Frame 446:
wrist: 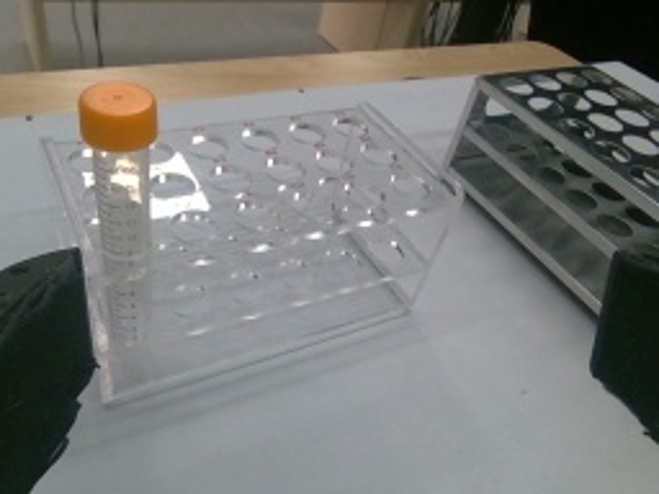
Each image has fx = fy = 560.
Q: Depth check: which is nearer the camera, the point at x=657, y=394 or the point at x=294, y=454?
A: the point at x=657, y=394
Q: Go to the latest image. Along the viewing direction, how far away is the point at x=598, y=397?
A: 26.8 centimetres
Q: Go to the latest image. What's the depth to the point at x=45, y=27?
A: 141.3 centimetres
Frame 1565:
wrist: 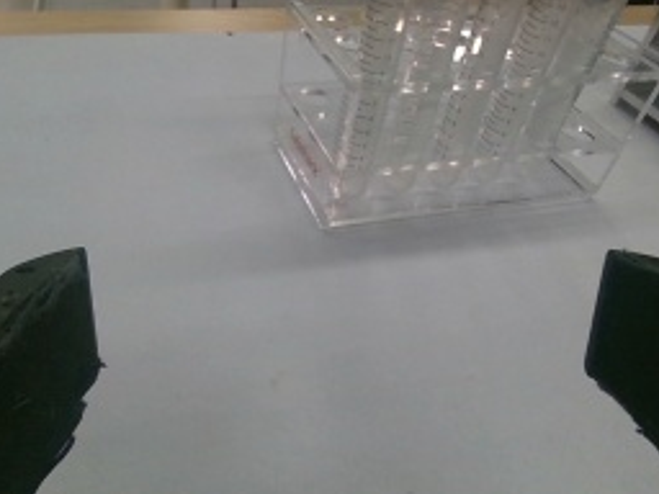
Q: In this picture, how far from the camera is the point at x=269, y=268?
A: 22.9 centimetres
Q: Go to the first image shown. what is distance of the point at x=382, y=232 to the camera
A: 23.0 centimetres
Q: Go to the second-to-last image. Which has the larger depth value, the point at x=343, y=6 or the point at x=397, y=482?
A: the point at x=343, y=6
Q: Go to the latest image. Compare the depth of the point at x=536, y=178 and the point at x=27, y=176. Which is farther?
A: the point at x=536, y=178
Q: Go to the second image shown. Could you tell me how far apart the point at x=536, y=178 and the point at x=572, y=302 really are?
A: 8.7 centimetres
